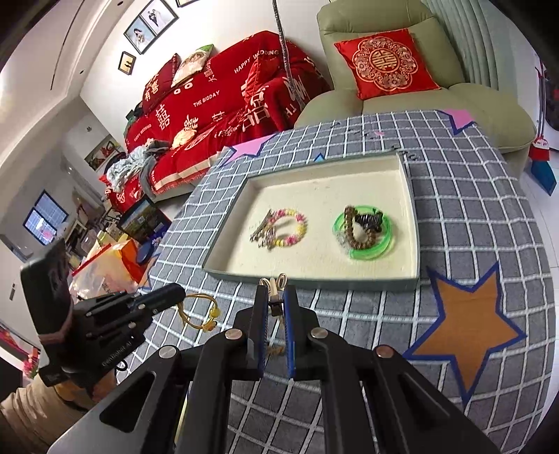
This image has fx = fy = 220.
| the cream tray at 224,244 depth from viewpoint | 35.5 centimetres. |
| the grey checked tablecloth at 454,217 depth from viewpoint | 20.7 centimetres. |
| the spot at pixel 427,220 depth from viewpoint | 22.7 centimetres. |
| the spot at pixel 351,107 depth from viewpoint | 69.8 centimetres. |
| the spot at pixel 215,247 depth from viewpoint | 34.2 centimetres. |
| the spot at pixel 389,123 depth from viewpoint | 38.1 centimetres. |
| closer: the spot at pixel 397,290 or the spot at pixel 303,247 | The spot at pixel 397,290. |
